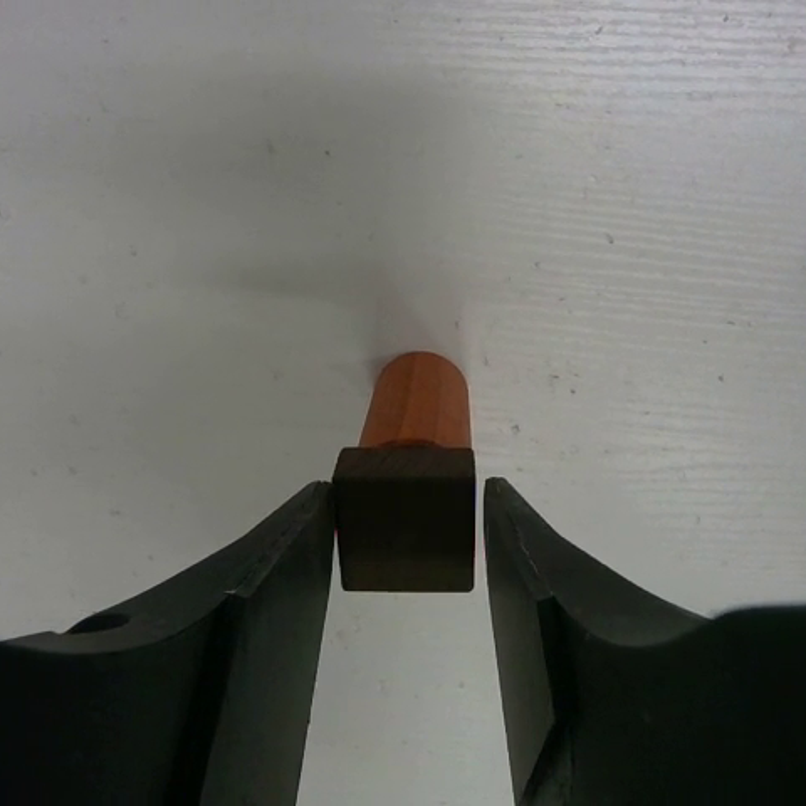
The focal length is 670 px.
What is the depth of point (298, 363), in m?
0.203
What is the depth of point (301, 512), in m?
0.121
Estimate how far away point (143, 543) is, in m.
0.233
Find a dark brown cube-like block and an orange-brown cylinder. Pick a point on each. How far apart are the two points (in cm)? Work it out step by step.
Dark brown cube-like block: pixel (403, 499), depth ≈ 13.7 cm
Orange-brown cylinder: pixel (418, 407), depth ≈ 16.7 cm
Gap in the image plane ≈ 1.9 cm
Depth gap = 16.7 - 13.7 = 3.0 cm
Total distance = √(gap in the image plane² + depth gap²) = √(1.9² + 3.0²) = 3.6 cm
